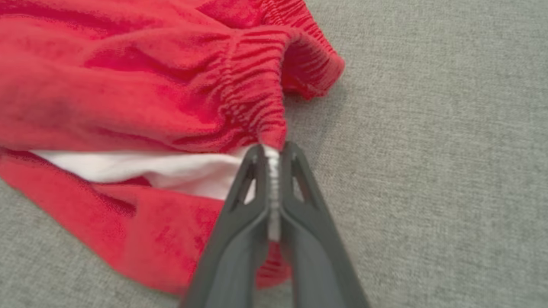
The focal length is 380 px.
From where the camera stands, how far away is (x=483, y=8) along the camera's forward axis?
0.681ft

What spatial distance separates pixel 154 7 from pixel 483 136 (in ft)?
0.495

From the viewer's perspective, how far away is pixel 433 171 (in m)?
0.143

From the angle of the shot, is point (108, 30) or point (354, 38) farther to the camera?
point (354, 38)

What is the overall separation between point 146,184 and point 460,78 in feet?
0.469

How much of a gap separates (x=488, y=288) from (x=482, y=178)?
0.040 metres

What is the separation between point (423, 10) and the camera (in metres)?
0.211

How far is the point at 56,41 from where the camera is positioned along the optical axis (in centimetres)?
15.6

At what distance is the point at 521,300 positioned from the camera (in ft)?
0.377

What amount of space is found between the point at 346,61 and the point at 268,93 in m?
0.086

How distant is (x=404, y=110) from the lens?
16.3cm

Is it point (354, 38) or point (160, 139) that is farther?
point (354, 38)

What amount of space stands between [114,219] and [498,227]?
13.3 centimetres

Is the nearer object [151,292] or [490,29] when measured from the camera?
[151,292]

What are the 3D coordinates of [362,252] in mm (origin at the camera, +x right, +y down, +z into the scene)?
(29, 32, 128)

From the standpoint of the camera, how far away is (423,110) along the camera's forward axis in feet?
0.530

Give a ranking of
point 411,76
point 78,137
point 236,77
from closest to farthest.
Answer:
point 236,77
point 78,137
point 411,76

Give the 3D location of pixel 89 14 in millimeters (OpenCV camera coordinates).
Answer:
(-84, -64, 163)

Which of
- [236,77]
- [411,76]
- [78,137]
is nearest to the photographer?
[236,77]

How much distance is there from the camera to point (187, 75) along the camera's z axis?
0.437ft

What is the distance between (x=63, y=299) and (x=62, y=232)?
0.026m

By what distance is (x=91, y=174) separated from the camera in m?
0.138

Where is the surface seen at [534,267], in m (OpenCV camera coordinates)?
(0.080, 0.035, 0.120)
